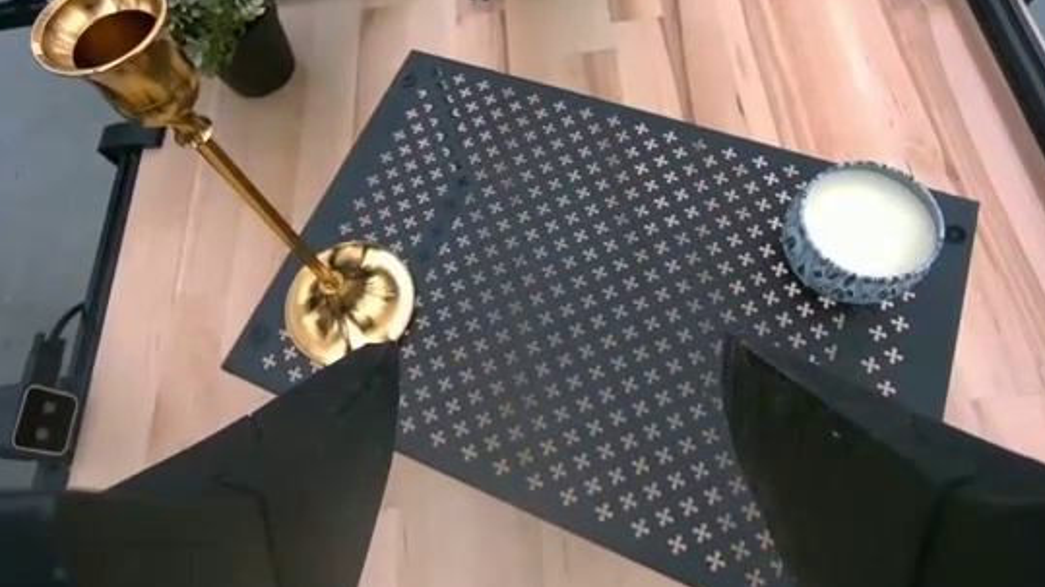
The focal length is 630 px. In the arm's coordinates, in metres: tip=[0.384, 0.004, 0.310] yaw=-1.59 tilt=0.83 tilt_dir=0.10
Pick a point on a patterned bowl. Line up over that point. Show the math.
Patterned bowl: pixel (863, 223)
Where the gripper would land: (587, 487)
Offset right in the image ~ 0.126 m
Offset up in the image ~ 0.101 m
Image right, in the arm's axes = (cos(yaw), sin(yaw)) = (cos(-1.59), sin(-1.59)) = (-0.019, -1.000)
Image up, in the arm's axes = (-sin(yaw), cos(yaw)) = (1.000, -0.019)
Move = offset right * image right + offset up * image up = 0.126 * (-0.019, -1.000) + 0.101 * (1.000, -0.019) = (0.099, -0.128) m
Target = tip + move = (0.384, 0.004) + (0.099, -0.128) = (0.483, -0.124) m
Distance to move = sqrt(0.099**2 + (-0.128)**2) = 0.162 m
Already lined up (within 0.02 m)? 0.162 >= 0.02, so no
